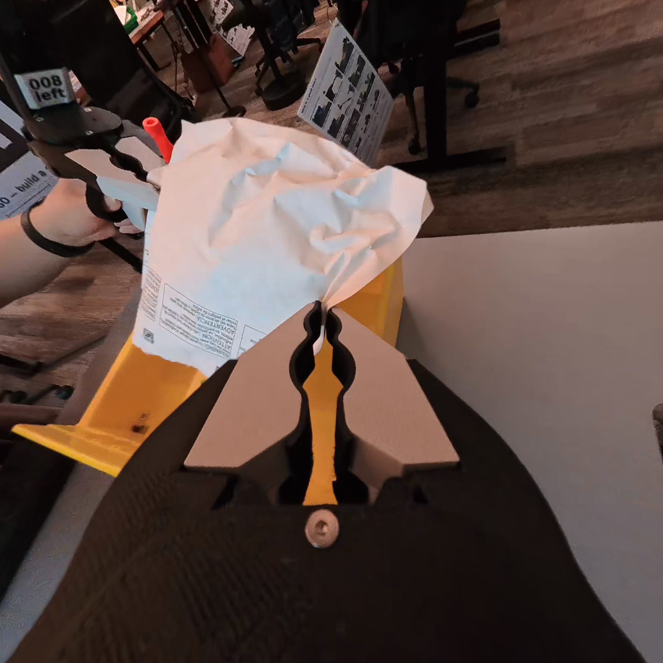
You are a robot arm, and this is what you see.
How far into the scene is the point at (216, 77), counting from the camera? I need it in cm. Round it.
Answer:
Roughly 289 cm.
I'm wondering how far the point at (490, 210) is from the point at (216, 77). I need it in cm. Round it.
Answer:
That's roughly 327 cm.
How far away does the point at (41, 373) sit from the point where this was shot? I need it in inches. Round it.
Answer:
66 in or so.
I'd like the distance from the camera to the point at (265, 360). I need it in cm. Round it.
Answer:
Roughly 10 cm.
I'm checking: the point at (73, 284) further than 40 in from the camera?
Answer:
Yes
